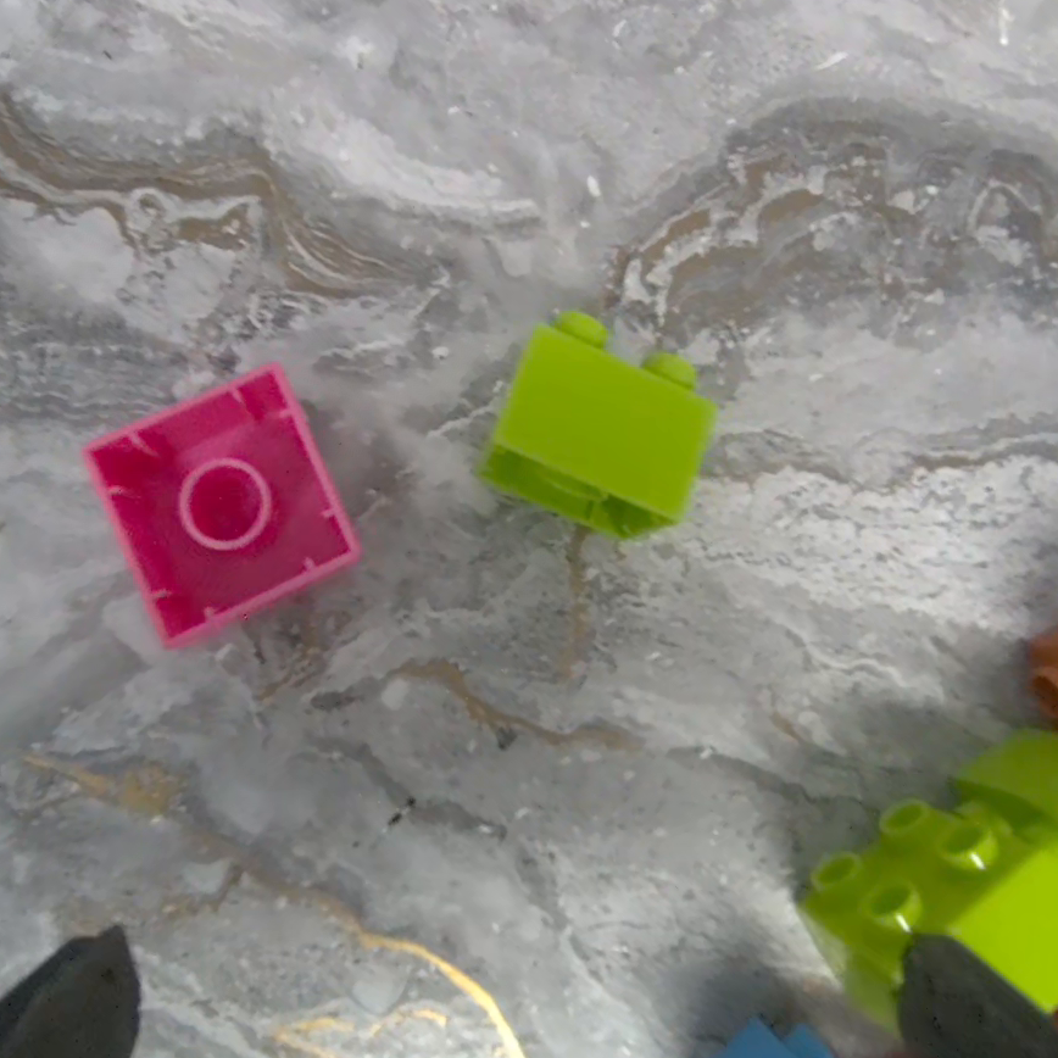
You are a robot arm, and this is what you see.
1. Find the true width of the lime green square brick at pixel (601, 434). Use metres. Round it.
approximately 0.03m
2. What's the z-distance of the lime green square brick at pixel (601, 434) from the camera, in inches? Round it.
approximately 5in
